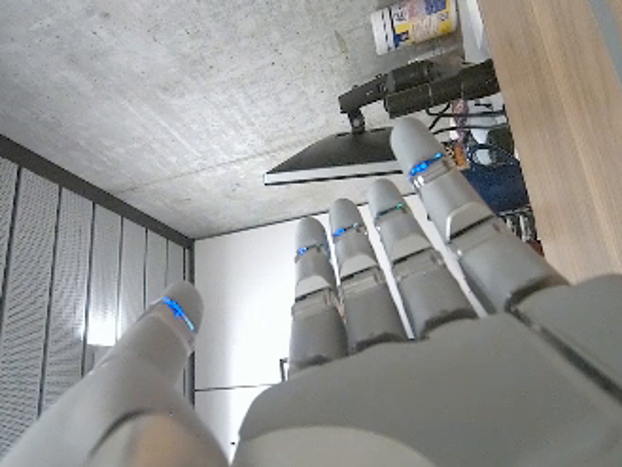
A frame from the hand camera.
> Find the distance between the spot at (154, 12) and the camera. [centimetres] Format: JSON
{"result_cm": 109.4}
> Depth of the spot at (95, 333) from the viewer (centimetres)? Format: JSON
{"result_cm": 176.3}
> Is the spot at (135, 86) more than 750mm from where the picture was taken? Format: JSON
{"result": true}
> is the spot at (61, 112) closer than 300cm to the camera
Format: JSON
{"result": true}
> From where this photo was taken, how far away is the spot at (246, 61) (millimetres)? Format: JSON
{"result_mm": 1299}
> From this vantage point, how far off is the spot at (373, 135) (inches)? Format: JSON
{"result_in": 42.6}
